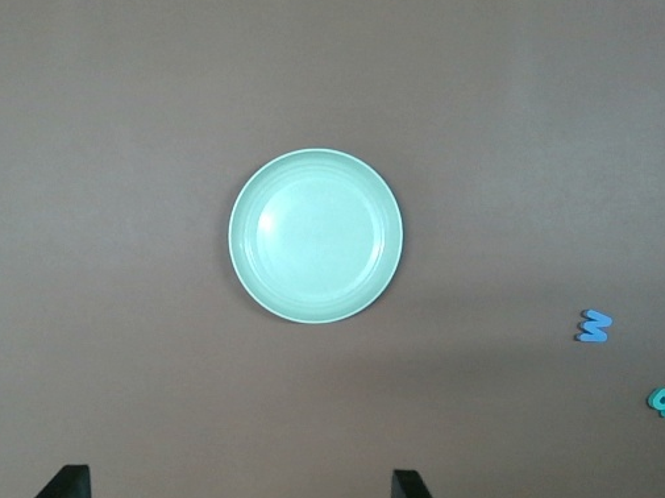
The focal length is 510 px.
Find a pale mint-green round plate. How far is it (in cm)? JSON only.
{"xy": [315, 224], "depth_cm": 60.5}
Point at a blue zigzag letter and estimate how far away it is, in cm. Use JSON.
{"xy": [593, 335], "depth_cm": 61.5}
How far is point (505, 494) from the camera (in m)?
0.641
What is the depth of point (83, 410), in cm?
64.1
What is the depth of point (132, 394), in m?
0.637
